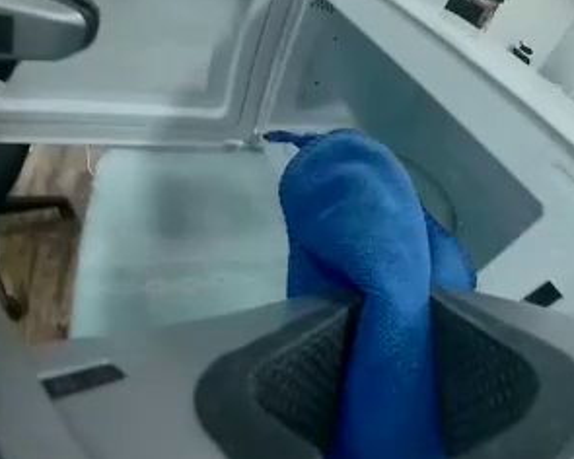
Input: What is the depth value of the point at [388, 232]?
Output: 10.5 cm
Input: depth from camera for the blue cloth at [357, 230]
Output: 10.9 cm
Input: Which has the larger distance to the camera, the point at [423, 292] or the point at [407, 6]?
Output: the point at [407, 6]
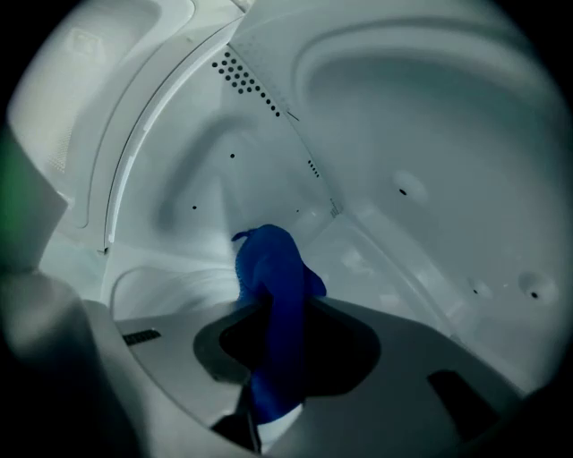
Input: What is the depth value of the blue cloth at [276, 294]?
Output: 9.5 cm
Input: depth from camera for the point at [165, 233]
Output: 10.6 cm
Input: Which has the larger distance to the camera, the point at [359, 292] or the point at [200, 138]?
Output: the point at [359, 292]
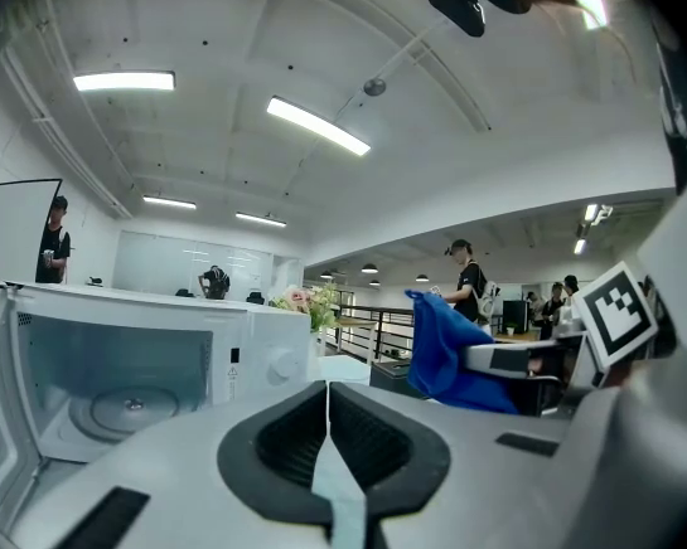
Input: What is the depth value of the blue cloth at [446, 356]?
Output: 17.5 cm
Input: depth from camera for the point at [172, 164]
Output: 306.4 cm
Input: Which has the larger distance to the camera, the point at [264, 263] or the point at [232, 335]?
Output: the point at [264, 263]
